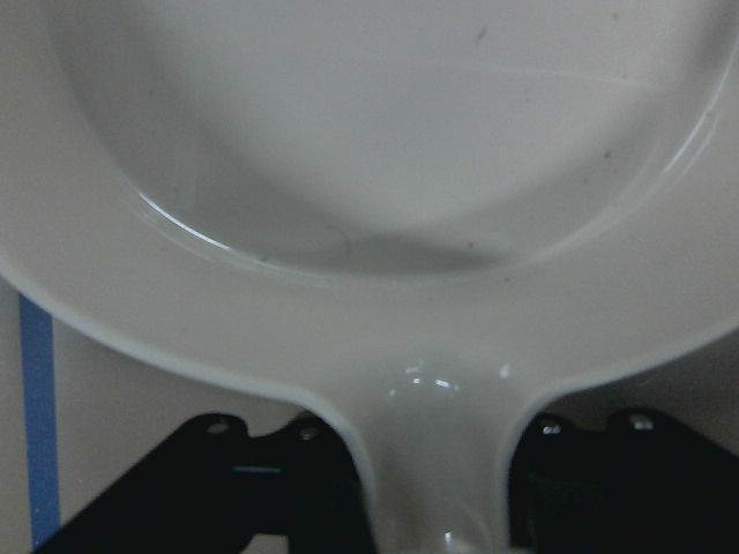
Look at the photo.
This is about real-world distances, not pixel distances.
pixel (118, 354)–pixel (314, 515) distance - 10 cm
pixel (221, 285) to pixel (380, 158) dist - 6 cm
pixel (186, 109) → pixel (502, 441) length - 12 cm
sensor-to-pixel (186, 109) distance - 15 cm
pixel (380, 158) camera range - 15 cm
